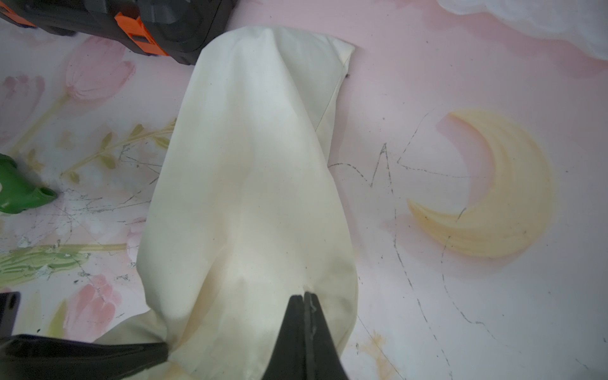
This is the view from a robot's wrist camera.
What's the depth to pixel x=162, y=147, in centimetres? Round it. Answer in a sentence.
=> Looking through the camera, pixel x=162, y=147 is about 28 centimetres away.
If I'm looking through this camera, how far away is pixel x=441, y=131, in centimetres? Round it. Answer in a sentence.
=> In this image, the depth of pixel x=441, y=131 is roughly 24 centimetres.
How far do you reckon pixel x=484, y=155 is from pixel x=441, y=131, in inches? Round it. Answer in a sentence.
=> The real-world distance between pixel x=484, y=155 and pixel x=441, y=131 is approximately 2 inches.
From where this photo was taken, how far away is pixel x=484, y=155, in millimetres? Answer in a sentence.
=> Relative to the camera, pixel x=484, y=155 sits at a depth of 234 millimetres.
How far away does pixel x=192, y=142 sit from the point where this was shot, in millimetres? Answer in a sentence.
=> Looking through the camera, pixel x=192, y=142 is about 176 millimetres away.
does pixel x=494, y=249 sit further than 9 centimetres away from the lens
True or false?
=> true
